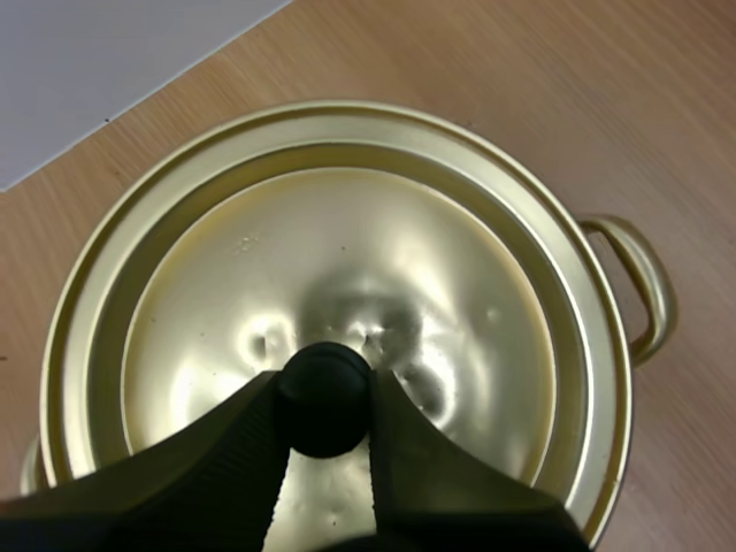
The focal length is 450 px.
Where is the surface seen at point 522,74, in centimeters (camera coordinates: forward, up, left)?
(25.4, 11.5, -8.4)

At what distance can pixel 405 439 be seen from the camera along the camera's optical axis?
7.9 cm

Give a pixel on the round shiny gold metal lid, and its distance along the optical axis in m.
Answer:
[346, 253], 0.146 m

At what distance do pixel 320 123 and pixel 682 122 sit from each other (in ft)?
0.690

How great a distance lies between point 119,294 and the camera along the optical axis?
0.139 meters

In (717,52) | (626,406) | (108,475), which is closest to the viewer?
(108,475)

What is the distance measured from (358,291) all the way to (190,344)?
5.7 cm

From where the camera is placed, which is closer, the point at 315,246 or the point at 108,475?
the point at 108,475

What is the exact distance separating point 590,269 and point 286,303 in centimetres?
9.4

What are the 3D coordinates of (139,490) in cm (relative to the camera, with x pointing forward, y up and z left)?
(6.1, -3.0, 3.3)

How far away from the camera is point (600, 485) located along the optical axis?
5.03 inches

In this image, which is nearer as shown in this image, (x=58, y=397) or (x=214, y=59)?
(x=58, y=397)

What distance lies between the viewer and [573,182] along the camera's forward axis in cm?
23.7

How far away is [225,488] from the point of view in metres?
0.081

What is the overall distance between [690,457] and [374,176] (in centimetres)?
19.5

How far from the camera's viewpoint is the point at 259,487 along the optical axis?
0.100 m

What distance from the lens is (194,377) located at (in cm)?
14.4

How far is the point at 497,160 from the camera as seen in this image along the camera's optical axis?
137 mm
